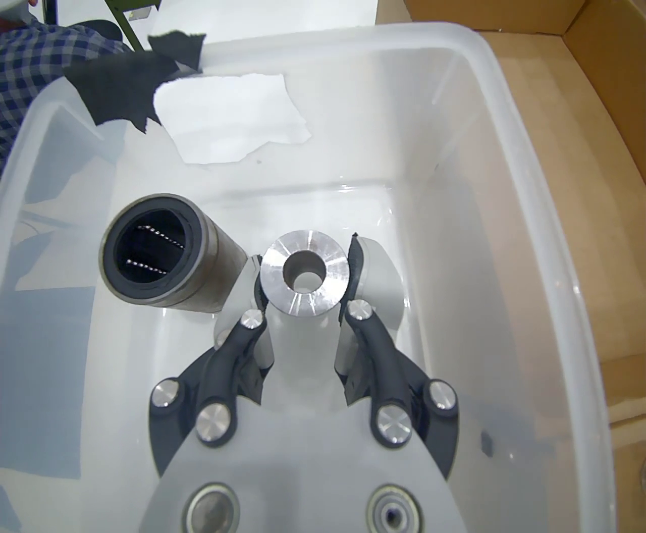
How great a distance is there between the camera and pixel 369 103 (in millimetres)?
118

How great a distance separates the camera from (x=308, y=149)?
148 mm

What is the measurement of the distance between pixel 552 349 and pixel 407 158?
12.8 cm

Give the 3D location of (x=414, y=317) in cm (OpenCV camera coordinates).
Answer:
(6.6, 3.9, 15.3)

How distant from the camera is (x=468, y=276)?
0.099m

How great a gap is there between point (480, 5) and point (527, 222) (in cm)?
27.1

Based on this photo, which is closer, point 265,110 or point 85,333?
point 265,110

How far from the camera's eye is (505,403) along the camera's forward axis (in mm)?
78

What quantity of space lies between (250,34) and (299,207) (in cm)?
21.4

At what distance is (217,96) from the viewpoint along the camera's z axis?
11.2 cm

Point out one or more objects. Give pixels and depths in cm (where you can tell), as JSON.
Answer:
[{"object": "clear plastic bin", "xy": [509, 166]}, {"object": "short silver bushing", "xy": [323, 253], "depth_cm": 11.0}, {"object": "dark-cored linear bearing", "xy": [156, 253], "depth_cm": 13.1}]

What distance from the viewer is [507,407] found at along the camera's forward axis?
0.253ft

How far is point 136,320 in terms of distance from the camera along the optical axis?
6.59 inches

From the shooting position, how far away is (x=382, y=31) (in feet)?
0.297

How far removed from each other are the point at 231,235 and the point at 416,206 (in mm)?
130

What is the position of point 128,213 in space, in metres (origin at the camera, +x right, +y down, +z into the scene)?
(-0.086, -0.020, 0.111)

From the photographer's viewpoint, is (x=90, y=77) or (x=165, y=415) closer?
(x=165, y=415)

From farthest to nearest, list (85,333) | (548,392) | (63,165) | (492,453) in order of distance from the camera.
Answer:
1. (85,333)
2. (63,165)
3. (492,453)
4. (548,392)
